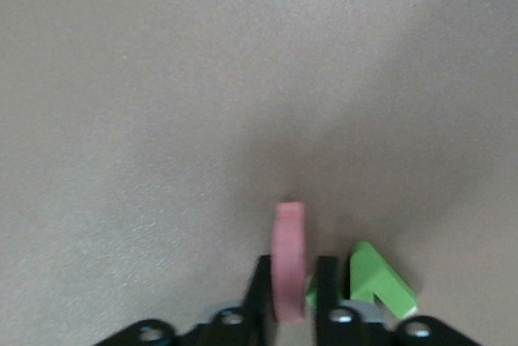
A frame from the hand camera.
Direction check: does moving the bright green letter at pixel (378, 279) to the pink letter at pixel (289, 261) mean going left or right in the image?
Left.
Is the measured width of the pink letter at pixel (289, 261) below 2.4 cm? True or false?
True.
